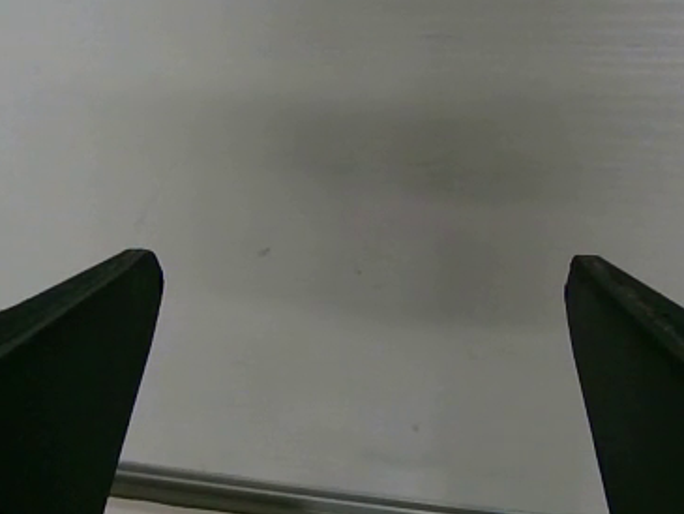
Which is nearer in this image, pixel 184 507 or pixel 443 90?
pixel 443 90

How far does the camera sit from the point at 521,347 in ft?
0.953

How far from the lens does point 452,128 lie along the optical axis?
0.245 metres

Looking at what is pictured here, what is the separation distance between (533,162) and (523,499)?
170 mm

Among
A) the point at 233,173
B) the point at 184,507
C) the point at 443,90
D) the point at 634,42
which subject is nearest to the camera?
the point at 634,42

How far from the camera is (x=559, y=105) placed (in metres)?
0.232

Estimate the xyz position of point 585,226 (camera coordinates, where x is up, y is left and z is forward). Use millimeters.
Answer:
(11, -86, 254)

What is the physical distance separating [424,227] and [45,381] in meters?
0.179

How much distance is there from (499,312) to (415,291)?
33 millimetres

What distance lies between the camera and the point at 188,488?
0.389 meters

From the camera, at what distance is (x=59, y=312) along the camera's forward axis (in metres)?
0.113

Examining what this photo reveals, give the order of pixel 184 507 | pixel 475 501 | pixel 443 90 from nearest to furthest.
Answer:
pixel 443 90 < pixel 475 501 < pixel 184 507

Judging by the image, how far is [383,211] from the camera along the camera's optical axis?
269 millimetres

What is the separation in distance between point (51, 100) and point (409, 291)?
0.153 m

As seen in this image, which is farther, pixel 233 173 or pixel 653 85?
pixel 233 173

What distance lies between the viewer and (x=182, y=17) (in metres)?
0.245

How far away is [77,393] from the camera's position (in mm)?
119

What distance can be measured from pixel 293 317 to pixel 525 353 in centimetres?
9.5

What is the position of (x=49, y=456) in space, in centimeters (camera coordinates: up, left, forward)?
(-2.8, 4.2, 11.1)

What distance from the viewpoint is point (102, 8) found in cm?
25.0

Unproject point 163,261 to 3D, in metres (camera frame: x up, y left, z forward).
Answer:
(-0.001, 0.073, 0.307)

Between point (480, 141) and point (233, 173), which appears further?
point (233, 173)

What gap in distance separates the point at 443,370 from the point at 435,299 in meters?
0.036
